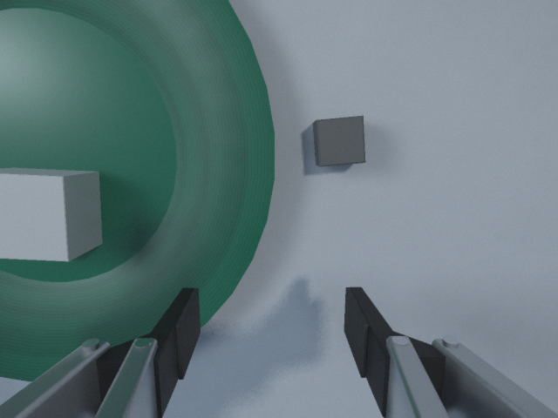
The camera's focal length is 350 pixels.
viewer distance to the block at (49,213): 16.9 centimetres
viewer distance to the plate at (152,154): 19.7 centimetres
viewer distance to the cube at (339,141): 17.6 centimetres
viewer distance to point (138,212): 20.3 centimetres
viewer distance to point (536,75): 19.2 centimetres
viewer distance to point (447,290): 21.4 centimetres
